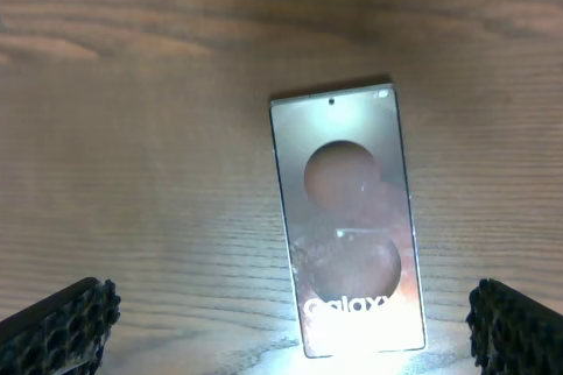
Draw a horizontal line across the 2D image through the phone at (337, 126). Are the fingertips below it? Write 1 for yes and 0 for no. 1
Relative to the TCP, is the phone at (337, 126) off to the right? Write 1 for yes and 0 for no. 1
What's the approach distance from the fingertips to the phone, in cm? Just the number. 14.2
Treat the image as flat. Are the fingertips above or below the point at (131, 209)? below
